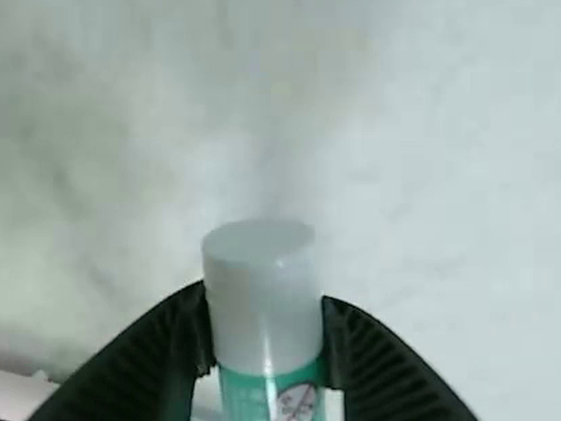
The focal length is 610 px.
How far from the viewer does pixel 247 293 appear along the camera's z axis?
0.386 ft

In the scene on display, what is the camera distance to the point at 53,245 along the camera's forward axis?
18.3 centimetres

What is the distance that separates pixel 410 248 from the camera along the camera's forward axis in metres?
0.200

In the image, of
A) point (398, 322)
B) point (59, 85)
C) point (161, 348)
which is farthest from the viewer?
point (398, 322)

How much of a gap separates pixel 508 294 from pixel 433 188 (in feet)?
0.163

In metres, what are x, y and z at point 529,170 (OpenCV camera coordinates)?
(0.079, -0.013, 0.195)

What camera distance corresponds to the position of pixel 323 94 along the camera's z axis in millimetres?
179

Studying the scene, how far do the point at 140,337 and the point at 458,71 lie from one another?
0.122 meters

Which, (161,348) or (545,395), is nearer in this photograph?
(161,348)

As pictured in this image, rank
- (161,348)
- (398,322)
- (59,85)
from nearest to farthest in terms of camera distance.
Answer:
(161,348) < (59,85) < (398,322)

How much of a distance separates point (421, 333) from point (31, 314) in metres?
0.127

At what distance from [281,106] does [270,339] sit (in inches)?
3.18

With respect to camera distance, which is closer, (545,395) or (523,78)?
(523,78)

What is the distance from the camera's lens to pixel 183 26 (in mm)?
168

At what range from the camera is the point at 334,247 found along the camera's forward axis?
19.6cm

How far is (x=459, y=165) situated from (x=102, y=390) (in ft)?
0.438

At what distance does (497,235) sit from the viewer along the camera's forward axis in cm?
20.2

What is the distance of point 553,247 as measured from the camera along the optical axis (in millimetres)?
206

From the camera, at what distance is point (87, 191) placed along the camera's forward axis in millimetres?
180

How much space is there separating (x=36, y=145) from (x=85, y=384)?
0.313 feet

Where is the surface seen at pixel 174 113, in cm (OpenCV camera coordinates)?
(-3.0, -2.8, 17.6)

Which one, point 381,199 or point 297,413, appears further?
point 381,199

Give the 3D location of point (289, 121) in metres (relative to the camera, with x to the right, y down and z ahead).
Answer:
(0.003, -0.026, 0.180)
